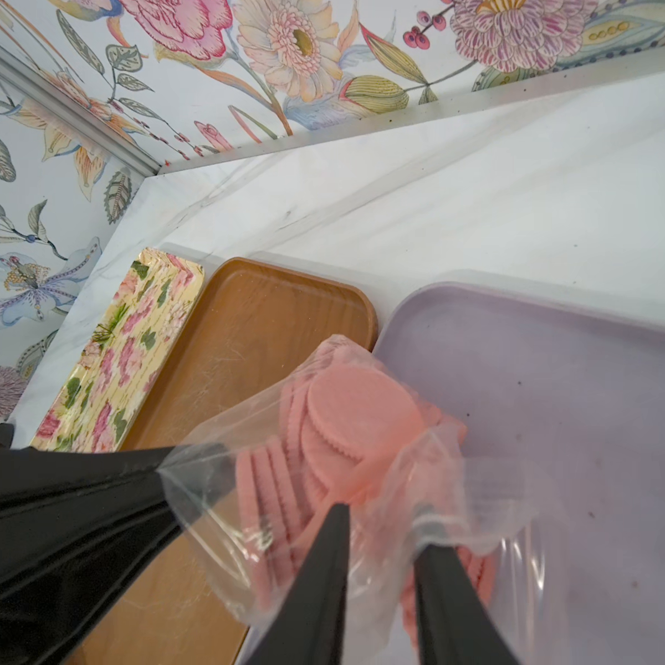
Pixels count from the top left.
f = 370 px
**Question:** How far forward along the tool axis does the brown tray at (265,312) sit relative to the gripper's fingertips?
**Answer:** Roughly 20.9 centimetres.

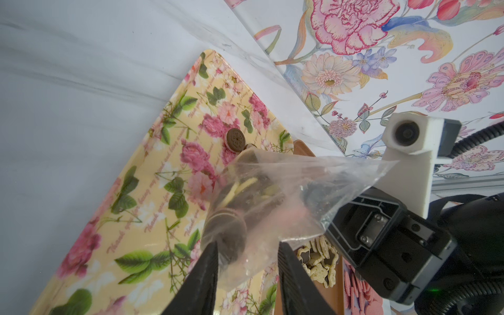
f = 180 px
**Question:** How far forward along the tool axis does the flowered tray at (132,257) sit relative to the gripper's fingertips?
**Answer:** Roughly 2.7 centimetres.

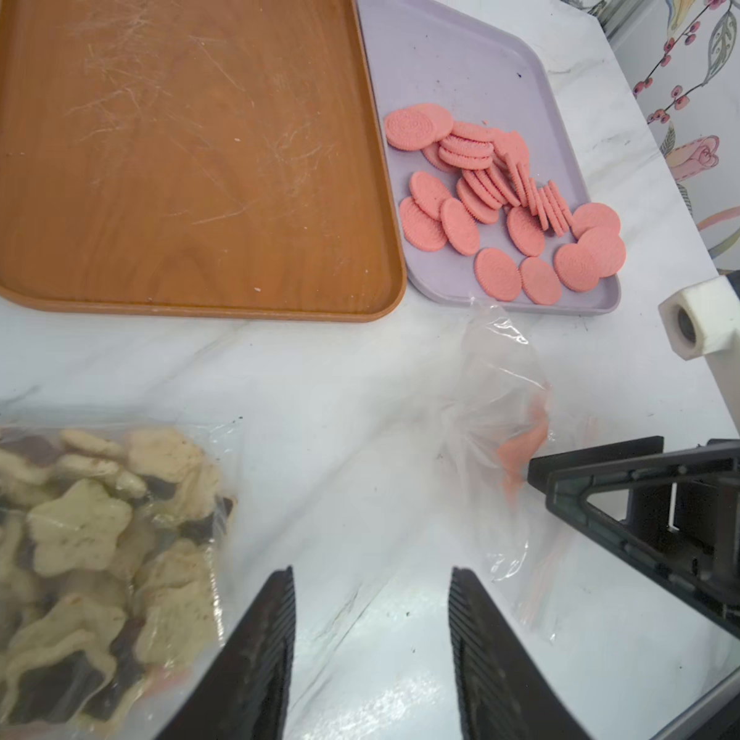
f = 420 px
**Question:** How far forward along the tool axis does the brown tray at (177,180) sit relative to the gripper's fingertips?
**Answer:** Roughly 19.3 centimetres.

